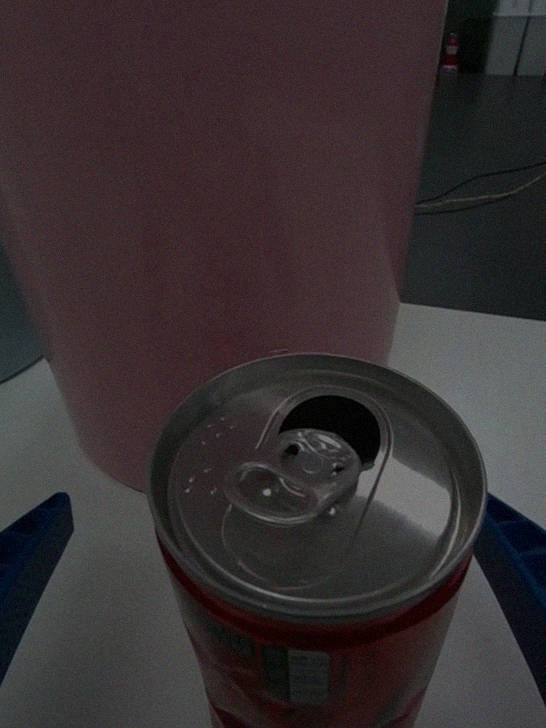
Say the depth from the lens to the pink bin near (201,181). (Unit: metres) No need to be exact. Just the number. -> 0.12
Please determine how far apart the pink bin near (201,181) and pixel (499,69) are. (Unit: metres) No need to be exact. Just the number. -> 6.59
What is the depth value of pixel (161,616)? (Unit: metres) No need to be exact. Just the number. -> 0.17
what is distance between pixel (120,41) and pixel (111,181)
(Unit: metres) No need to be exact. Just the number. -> 0.03
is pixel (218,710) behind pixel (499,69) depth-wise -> no
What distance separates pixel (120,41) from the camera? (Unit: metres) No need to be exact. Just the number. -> 0.10
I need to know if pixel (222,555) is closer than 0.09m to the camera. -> yes
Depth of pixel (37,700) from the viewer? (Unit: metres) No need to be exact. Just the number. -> 0.15
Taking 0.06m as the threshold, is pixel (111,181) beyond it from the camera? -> yes
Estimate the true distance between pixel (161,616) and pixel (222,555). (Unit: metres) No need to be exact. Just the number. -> 0.11
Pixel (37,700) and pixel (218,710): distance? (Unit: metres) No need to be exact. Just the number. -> 0.08
